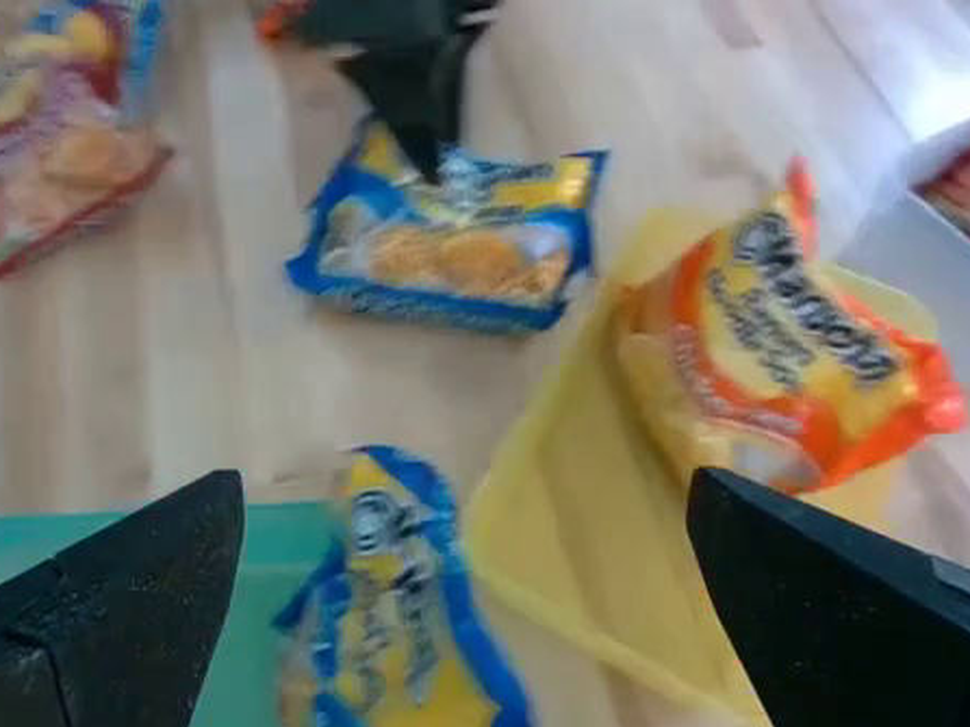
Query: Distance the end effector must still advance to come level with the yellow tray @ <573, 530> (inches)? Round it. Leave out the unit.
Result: 7
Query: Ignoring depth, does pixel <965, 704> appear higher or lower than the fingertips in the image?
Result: Lower.
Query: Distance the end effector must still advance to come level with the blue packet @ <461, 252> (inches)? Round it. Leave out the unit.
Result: 9
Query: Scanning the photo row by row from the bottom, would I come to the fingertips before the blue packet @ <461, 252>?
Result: Yes.
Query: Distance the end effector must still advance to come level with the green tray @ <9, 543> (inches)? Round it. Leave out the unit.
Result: 7
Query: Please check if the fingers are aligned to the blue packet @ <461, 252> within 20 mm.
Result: Yes.
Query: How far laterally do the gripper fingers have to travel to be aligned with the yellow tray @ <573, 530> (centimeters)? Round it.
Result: right 6
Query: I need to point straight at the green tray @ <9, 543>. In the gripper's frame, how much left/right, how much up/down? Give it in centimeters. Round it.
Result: left 19; down 12
